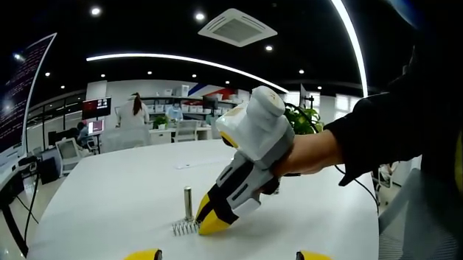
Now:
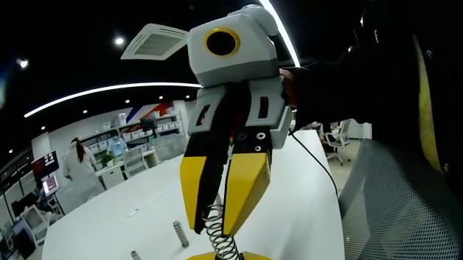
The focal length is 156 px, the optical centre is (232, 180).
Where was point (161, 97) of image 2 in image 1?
[227, 82]
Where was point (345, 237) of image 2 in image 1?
[380, 250]
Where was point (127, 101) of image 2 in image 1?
[194, 75]
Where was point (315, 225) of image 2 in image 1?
[359, 229]
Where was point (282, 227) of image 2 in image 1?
[330, 221]
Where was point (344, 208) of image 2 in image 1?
[383, 226]
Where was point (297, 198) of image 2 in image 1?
[346, 204]
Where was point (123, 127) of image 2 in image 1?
[184, 98]
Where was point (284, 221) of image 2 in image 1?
[332, 216]
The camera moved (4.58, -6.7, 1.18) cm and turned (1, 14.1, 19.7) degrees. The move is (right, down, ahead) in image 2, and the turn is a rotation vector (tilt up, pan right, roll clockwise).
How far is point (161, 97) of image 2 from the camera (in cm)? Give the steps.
Match in image 1: (227, 82)
Lens distortion: too large to triangulate
Depth: about 526.0 cm
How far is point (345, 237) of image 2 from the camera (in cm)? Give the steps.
Match in image 1: (380, 250)
Lens distortion: too large to triangulate
Depth: about 23.5 cm
